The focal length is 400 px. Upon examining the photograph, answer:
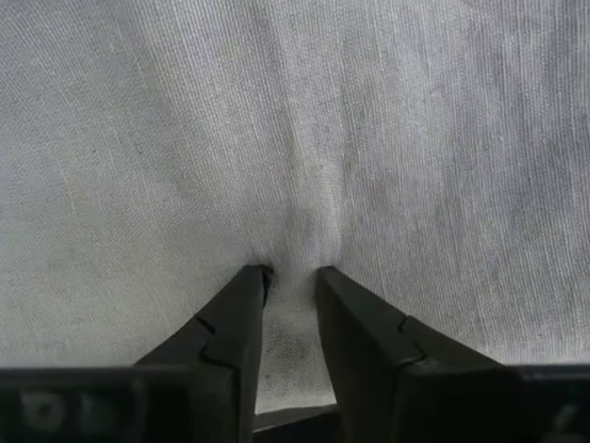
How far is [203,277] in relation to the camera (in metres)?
0.10

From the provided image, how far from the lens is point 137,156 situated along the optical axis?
0.294 ft

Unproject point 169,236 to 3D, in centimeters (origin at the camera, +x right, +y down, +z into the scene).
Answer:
(-3.1, 0.4, 9.5)

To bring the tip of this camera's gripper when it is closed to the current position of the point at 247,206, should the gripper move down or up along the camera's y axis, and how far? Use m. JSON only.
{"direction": "up", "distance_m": 0.022}

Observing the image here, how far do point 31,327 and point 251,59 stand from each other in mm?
89

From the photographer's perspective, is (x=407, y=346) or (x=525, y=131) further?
(x=525, y=131)

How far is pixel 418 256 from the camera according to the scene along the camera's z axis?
102 mm

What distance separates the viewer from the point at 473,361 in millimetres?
63

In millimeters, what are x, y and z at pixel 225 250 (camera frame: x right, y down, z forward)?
(-17, 7, 98)

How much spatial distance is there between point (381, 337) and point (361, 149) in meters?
0.04

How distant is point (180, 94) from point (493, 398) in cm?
7.9

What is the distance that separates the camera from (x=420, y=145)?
95mm

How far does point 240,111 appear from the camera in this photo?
0.289ft

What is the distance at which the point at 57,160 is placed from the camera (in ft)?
0.30

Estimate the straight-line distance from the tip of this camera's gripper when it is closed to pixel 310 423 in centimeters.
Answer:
3.9

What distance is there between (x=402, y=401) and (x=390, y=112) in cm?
6.1

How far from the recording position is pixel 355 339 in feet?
0.26

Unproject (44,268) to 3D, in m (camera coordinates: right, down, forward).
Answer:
(-0.063, 0.012, 0.095)

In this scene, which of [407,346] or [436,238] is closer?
[407,346]

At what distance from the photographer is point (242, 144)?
0.09 meters

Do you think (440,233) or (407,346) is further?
(440,233)

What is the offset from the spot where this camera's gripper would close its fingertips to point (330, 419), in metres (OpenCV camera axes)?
(0.009, 0.037, 0.005)

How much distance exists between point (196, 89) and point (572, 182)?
8.9 cm

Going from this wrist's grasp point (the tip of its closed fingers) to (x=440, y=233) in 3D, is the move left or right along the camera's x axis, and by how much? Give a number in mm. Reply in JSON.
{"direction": "right", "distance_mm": 34}

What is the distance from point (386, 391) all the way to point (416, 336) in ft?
0.04
